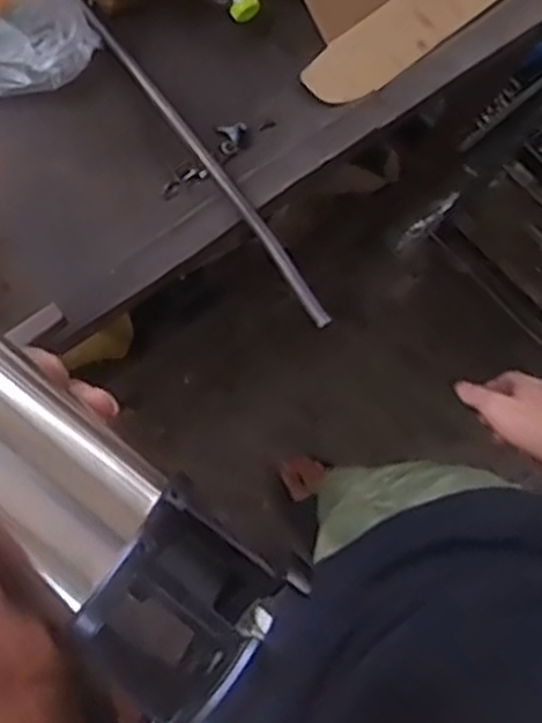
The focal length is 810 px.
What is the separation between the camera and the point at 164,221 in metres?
0.833

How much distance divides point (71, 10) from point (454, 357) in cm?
98.6

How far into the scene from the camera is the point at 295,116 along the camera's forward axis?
2.910 feet

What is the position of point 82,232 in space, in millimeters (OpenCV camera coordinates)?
(-197, -133, 819)

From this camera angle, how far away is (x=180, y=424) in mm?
1526

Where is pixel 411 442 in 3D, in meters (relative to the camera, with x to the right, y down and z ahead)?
(0.246, 0.135, 1.575)

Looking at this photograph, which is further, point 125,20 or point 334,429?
point 334,429

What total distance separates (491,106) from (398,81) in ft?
2.629

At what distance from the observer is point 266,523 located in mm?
1526

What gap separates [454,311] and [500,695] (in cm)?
123.2

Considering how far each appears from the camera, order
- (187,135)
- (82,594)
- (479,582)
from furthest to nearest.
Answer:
(187,135) > (479,582) > (82,594)

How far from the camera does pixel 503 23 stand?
93.9 centimetres

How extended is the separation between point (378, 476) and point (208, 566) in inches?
21.54

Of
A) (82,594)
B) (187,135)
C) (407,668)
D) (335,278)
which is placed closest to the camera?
(82,594)

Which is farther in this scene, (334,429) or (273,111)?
(334,429)

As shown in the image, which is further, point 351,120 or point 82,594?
point 351,120

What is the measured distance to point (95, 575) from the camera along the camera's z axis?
0.906 feet

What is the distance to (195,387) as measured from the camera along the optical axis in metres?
1.552

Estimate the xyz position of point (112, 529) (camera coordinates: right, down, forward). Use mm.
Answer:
(-54, 55, 281)

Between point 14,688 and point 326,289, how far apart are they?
4.363 feet

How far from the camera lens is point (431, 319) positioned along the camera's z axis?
156.5 centimetres

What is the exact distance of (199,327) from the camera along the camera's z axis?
1562 mm

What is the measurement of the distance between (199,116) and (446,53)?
297 mm
